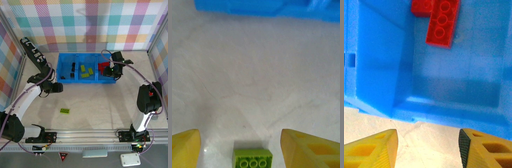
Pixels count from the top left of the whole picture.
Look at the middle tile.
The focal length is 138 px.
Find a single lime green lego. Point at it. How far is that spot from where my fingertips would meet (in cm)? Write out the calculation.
Where the fingertips would meet: at (240, 136), depth ~ 9.3 cm
Single lime green lego: at (252, 158), depth ~ 22.3 cm
Ahead = object depth - fingertip depth = 22.3 - 9.3 = 13.0 cm
Right of the fingertips ~ 2.1 cm
Down from the fingertips ~ 8.6 cm
Distance = sqrt(ahead**2 + right**2 + down**2) = sqrt(13.0**2 + 2.1**2 + 8.6**2) = 15.7 cm
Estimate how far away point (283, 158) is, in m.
0.257
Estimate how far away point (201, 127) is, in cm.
22.0
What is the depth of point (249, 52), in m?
0.223
